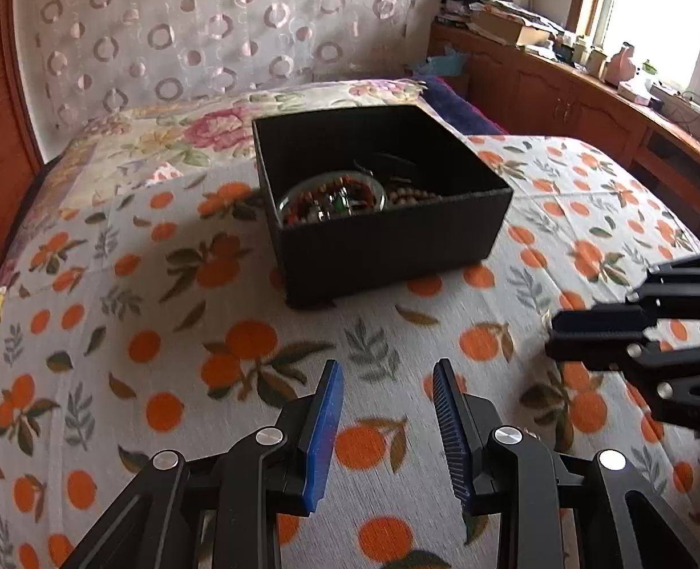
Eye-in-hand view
Operator: How far does the camera sit from the surface at (171, 151), in inches? No need to be exact. Answer in a sentence.
Robot: I'd estimate 34 inches.
Operator: Find the depth of the box wall at (390, 236). Use inches. No need to be exact. Answer in a sentence.
Robot: It's about 7 inches away.
Operator: How far from the camera would you say the surface at (193, 48) is, in inches? No need to be exact. Tell me briefly.
Robot: About 56 inches from the camera.
Operator: what is distance of the surface at (283, 319) to the camera
Use inches. No need to be exact. Tell me briefly.
Robot: Depth: 7 inches.
Operator: distance from camera to the surface at (404, 263), in inches? No need to be exact. Answer in a sentence.
Robot: It's roughly 7 inches from the lens.
Operator: How far back from the lens is the surface at (191, 371), in inches? No need to be exact. Answer in a sentence.
Robot: That's 6 inches.
Operator: Is the surface at (168, 86) farther from the camera than the surface at (664, 288), or is it the other way around? Answer in a sentence.
Robot: The surface at (168, 86) is the more distant one.
Operator: Based on this photo, what's the distance between the surface at (171, 151) and the box wall at (390, 236), in inches? No need to be exact. Answer in a sentence.
Robot: It comes to 37 inches.
